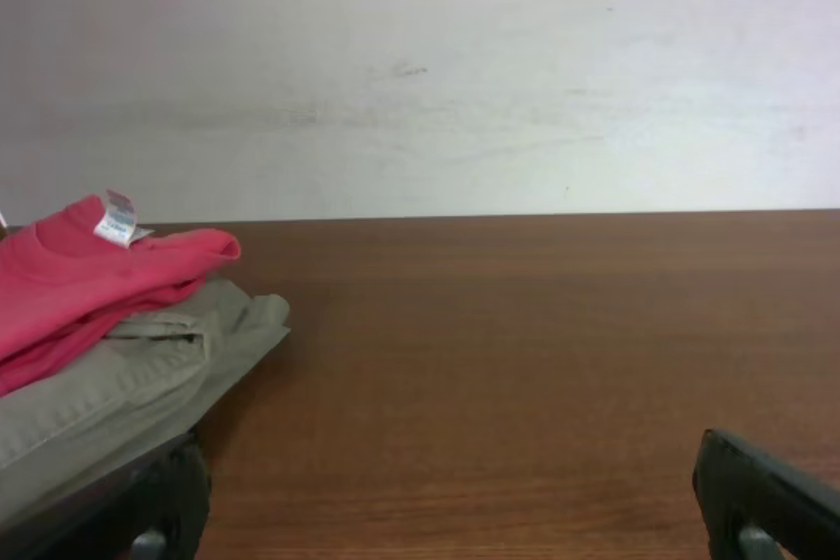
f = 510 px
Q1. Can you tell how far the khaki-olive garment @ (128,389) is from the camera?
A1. 27.1 cm

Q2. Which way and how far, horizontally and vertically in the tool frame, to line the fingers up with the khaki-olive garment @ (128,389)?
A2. 17.7 cm to the left, then 10.0 cm down

